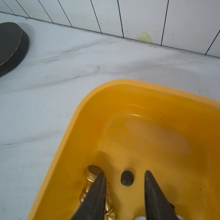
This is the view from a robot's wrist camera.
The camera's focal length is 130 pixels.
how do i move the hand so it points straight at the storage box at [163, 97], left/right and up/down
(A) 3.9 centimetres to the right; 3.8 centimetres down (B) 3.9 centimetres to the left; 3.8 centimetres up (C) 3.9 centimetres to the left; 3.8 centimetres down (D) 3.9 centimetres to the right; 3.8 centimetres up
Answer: D
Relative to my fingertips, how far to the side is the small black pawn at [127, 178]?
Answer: 0.3 centimetres to the right
